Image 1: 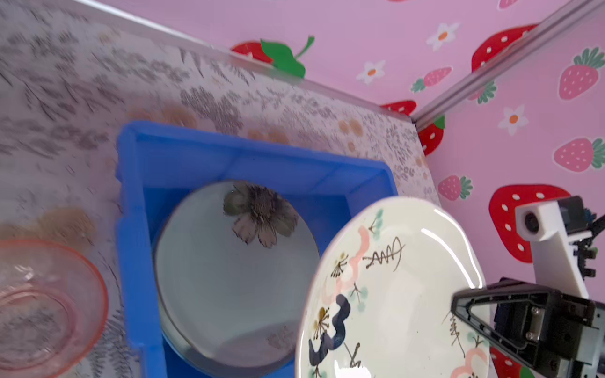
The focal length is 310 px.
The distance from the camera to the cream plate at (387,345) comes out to 8.6 in.
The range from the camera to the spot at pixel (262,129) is 19.7 in.
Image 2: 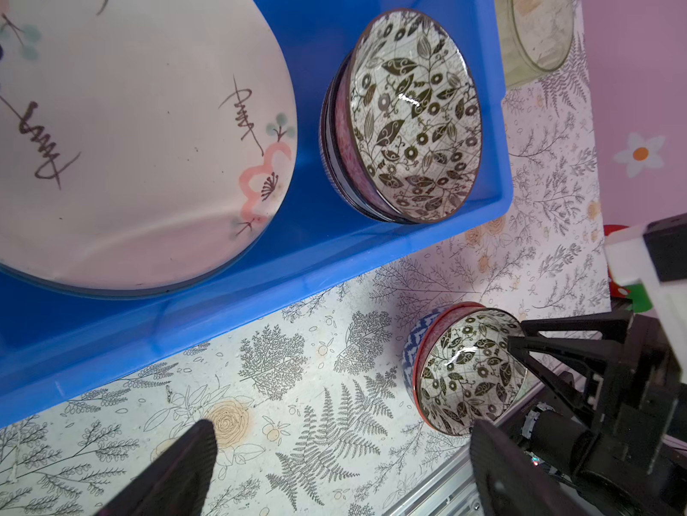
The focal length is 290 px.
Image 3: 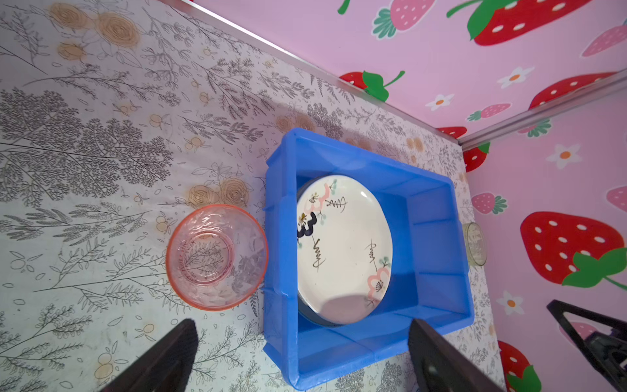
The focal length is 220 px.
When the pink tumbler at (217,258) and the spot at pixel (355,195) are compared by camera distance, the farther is the spot at pixel (355,195).
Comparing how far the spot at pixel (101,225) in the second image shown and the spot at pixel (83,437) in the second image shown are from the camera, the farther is the spot at pixel (83,437) in the second image shown.
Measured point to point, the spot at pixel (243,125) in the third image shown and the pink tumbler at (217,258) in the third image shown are 7.0 in apart.
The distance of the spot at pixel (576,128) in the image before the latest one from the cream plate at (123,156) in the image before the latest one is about 21.6 in.
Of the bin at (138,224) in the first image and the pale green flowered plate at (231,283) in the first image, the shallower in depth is the bin.
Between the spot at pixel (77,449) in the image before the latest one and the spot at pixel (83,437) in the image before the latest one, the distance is 0.3 in.
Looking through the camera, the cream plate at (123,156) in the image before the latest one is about 7.0 in away.
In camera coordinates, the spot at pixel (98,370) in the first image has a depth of 10.8 in.
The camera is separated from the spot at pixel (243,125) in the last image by 12.7 in.
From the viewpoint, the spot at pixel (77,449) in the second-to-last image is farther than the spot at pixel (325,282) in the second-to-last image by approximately 1.3 in.
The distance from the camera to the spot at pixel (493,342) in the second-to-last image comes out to 11.4 in.
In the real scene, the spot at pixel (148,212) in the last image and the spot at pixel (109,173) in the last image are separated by 2.0 in, point to point.
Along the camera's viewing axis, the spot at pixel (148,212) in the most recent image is 9.6 in out.
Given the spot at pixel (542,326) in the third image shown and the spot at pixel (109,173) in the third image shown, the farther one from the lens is the spot at pixel (542,326) in the third image shown.
